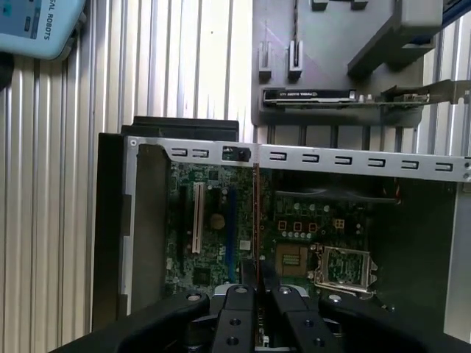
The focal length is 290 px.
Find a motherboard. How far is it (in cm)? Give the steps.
Location: (313, 239)
Opposite edges: (167, 228), (366, 233)
Size in pixels = sqrt((366 - 167)**2 + (233 - 228)**2) = 199 px
Physical size ~ 24.6 cm
Distance = focal length * physical size / size in pixels = 290 * 24.6 / 199 = 35.8 cm
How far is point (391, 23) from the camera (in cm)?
23.5
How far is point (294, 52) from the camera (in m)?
0.340
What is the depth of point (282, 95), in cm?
28.8
